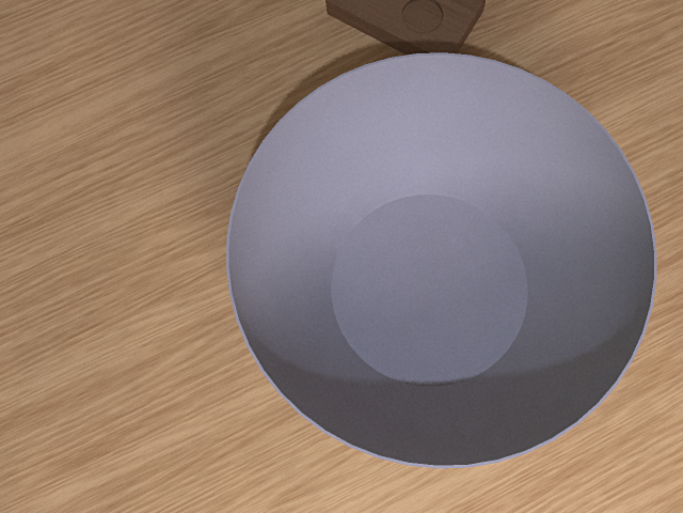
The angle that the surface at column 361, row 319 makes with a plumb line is 90 deg.
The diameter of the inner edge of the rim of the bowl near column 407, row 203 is 194mm.
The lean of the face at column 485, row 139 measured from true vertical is 31 deg.
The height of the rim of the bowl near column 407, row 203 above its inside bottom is 84mm.
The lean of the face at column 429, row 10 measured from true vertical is 90 deg.
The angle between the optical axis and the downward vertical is 15 deg.
